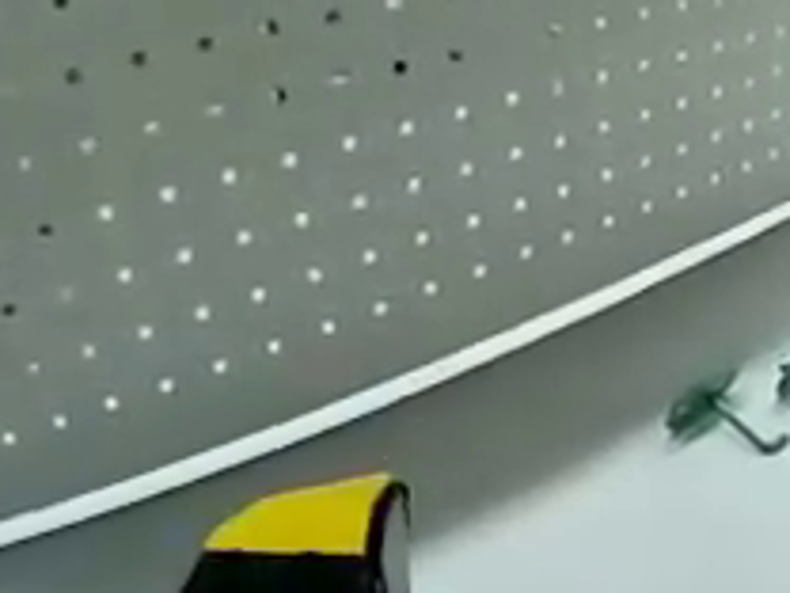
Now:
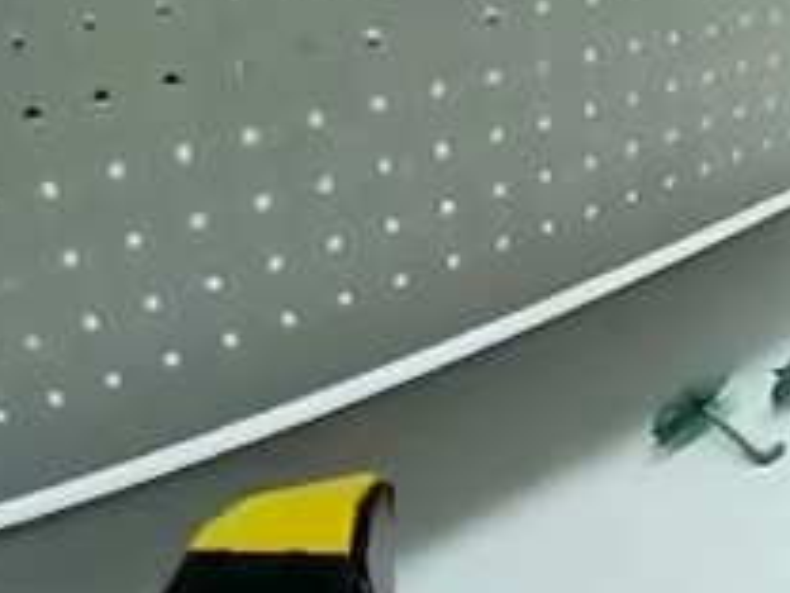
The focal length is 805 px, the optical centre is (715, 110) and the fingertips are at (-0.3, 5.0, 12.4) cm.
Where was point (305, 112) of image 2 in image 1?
[339, 136]
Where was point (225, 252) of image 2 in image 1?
[268, 266]
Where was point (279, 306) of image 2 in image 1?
[318, 315]
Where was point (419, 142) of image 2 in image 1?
[445, 161]
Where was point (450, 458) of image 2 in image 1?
[475, 454]
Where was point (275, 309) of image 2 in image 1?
[315, 318]
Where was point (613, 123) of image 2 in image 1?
[626, 138]
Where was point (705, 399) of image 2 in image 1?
[715, 395]
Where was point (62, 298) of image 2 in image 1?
[117, 311]
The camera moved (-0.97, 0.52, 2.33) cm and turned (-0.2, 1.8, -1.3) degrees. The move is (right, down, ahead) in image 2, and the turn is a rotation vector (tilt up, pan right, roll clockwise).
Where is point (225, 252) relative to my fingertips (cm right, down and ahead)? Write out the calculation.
Match in image 1: (268, 266)
Lens distortion: too large to triangulate
Estimated depth ≈ 24.9 cm
Right of the camera ≈ -17.7 cm
Down from the camera ≈ 5.1 cm
From the fingertips = (right, down, depth) - fingertips = (-17.7, 5.1, 24.9) - (-0.3, 5.0, 12.4) = (-17.4, 0.1, 12.5) cm
Between the fingers? no
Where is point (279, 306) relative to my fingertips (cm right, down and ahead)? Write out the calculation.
Match in image 1: (318, 315)
Lens distortion: too large to triangulate
Estimated depth ≈ 27.0 cm
Right of the camera ≈ -16.7 cm
Down from the camera ≈ 7.5 cm
From the fingertips = (right, down, depth) - fingertips = (-16.7, 7.5, 27.0) - (-0.3, 5.0, 12.4) = (-16.4, 2.5, 14.6) cm
Between the fingers? no
